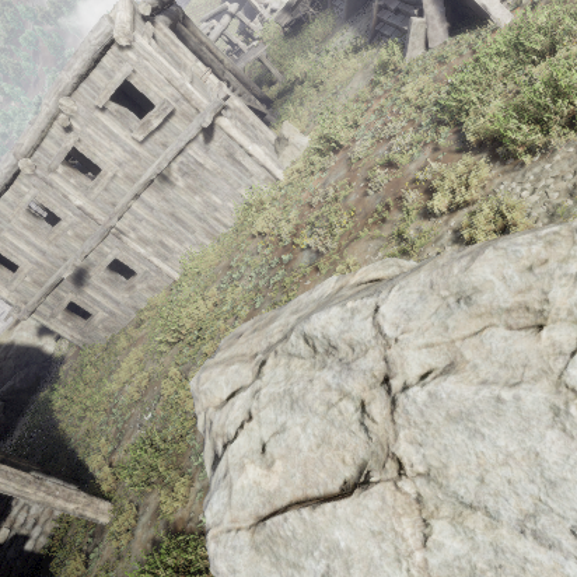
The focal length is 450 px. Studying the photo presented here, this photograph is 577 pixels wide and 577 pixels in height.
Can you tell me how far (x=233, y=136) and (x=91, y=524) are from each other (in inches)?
380

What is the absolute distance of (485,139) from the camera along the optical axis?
7.55m

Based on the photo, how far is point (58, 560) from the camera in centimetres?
898

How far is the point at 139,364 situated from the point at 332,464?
9.42 meters

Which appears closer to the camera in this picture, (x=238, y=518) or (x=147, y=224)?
(x=238, y=518)

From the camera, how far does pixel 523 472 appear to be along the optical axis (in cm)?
269

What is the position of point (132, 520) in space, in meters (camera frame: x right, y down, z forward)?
(-2.81, 4.15, 7.85)

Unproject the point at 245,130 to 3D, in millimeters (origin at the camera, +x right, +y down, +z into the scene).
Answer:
(-1217, -4373, 12441)

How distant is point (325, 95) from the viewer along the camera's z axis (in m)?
14.3

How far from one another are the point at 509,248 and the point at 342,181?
7.30m

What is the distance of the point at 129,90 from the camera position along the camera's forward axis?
1276cm

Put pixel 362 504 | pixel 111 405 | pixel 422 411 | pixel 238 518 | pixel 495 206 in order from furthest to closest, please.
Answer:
pixel 111 405 → pixel 495 206 → pixel 238 518 → pixel 362 504 → pixel 422 411

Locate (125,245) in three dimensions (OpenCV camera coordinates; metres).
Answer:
(-4.99, -1.30, 13.41)

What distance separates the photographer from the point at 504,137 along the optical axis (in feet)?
22.5

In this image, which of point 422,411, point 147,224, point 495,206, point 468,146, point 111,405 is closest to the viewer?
point 422,411

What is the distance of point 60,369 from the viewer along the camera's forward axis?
1712cm

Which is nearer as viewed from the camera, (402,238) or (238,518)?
(238,518)

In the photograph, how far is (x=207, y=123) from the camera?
11120 mm

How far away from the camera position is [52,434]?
13.5 m

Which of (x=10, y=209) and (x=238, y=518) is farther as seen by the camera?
(x=10, y=209)

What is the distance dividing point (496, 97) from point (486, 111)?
44 centimetres

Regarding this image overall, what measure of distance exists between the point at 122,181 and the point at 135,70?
2919mm

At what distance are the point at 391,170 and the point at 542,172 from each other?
314cm
